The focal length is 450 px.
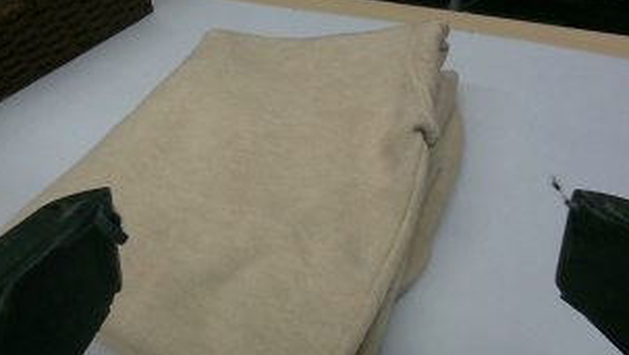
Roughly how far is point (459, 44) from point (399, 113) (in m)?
0.204

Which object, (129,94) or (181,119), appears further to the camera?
(129,94)

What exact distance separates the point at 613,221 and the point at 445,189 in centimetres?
22.5

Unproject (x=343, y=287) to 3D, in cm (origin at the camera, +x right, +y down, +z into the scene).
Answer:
(1.4, 5.2, 21.4)

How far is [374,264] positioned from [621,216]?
155 millimetres

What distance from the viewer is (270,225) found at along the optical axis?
0.795 feet

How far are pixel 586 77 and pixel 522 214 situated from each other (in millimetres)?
180

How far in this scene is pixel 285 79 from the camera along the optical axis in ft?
1.068

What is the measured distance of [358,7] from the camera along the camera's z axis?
56.5cm

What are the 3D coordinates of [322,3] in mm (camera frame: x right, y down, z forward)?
(10, -226, 582)

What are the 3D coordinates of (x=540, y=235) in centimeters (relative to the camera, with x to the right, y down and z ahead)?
(13.5, 3.5, 27.4)

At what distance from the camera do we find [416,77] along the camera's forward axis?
0.290 metres

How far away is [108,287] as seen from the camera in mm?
81

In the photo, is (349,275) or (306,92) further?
(306,92)

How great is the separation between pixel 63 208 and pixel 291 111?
228 millimetres

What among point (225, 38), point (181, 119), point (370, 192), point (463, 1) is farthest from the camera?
point (463, 1)

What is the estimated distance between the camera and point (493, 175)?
311 mm

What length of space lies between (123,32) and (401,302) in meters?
0.435

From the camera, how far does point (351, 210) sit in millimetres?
247

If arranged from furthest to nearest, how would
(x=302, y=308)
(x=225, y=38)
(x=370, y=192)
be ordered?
(x=225, y=38) → (x=370, y=192) → (x=302, y=308)

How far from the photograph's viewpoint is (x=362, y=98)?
297mm

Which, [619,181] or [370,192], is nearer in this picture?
[370,192]

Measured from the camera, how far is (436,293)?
24.9cm
